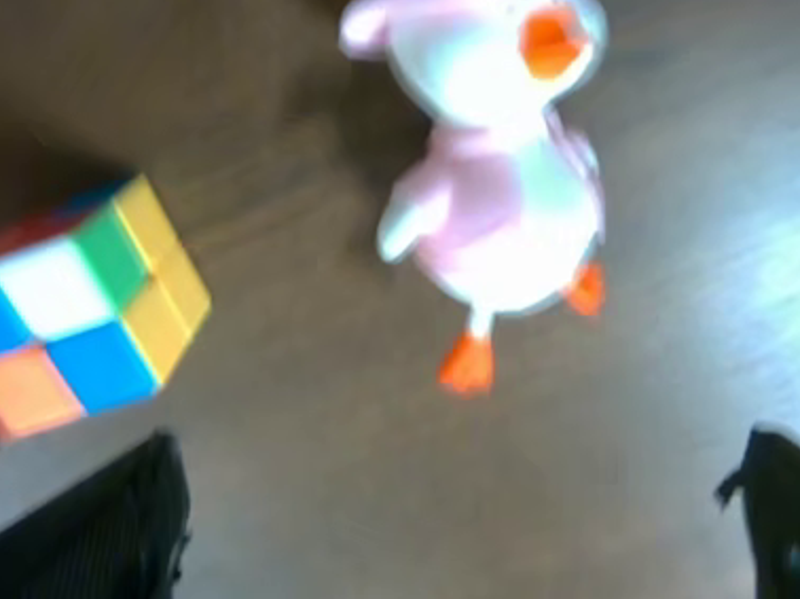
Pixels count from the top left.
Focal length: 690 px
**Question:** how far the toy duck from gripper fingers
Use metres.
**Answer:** 0.102

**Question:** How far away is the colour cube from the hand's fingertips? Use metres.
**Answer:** 0.134

